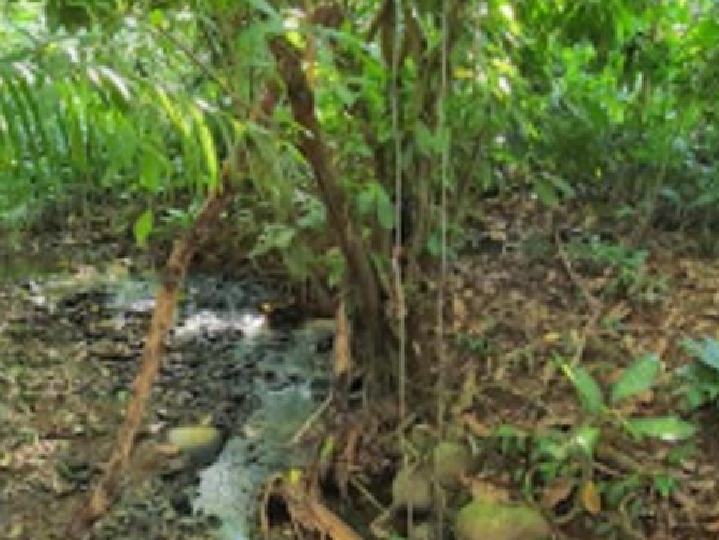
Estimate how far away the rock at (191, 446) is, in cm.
345.7
